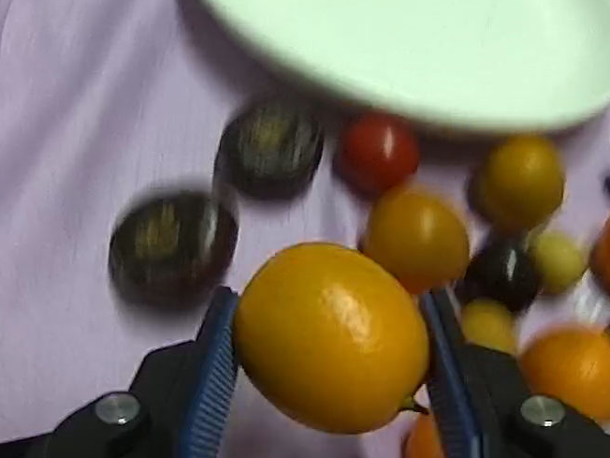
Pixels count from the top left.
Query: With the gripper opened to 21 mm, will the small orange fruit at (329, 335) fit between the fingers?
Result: Nope.
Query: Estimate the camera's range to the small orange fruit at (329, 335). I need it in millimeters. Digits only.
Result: 99
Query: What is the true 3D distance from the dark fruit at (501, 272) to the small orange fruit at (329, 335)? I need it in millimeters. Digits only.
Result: 109
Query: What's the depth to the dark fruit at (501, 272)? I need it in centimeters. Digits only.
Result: 19.0
